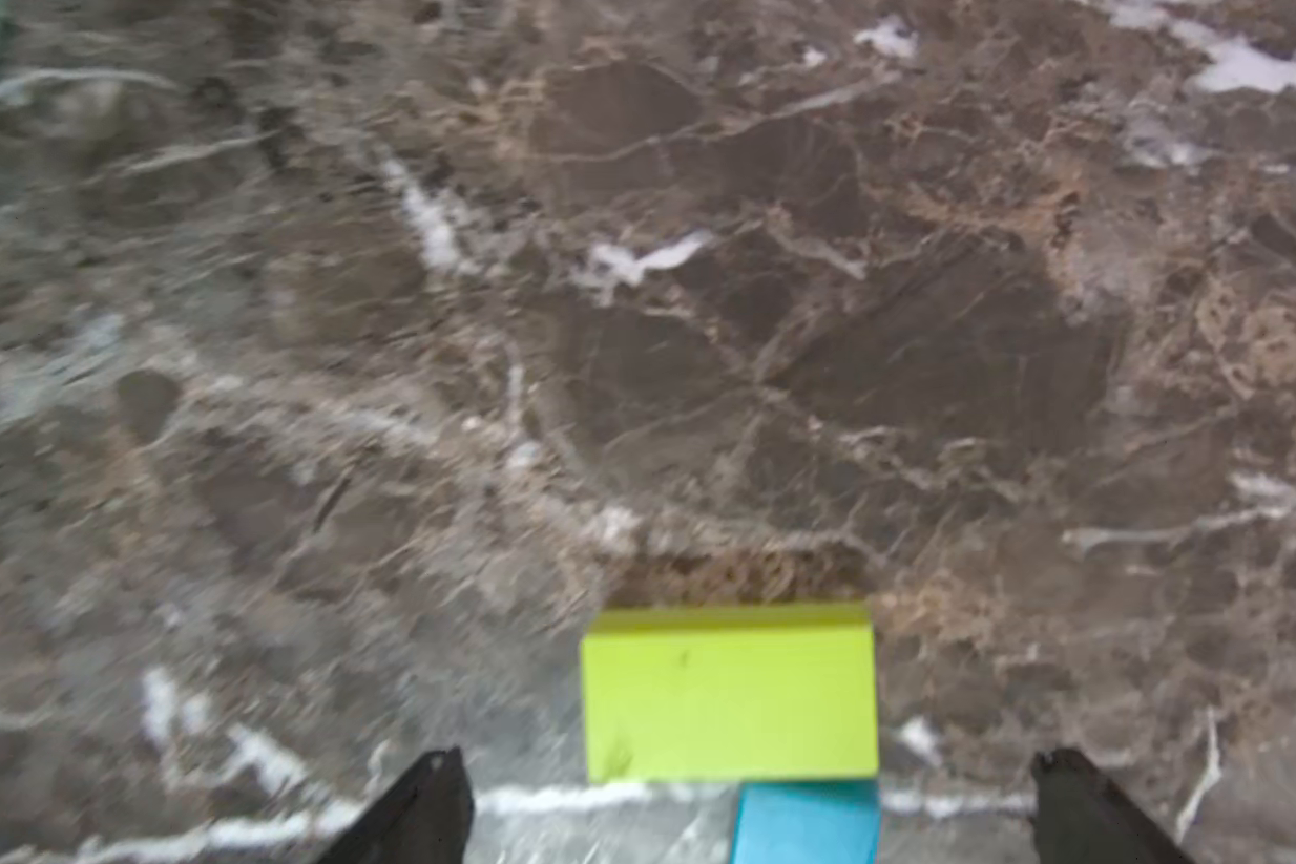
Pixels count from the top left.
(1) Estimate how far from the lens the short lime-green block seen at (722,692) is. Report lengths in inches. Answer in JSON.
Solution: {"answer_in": 5.7}
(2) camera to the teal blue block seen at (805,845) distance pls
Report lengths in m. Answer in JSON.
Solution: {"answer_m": 0.146}
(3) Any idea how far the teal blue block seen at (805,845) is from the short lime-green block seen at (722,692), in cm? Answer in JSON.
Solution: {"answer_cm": 3.4}
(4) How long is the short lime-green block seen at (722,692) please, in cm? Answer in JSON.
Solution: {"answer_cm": 6.0}
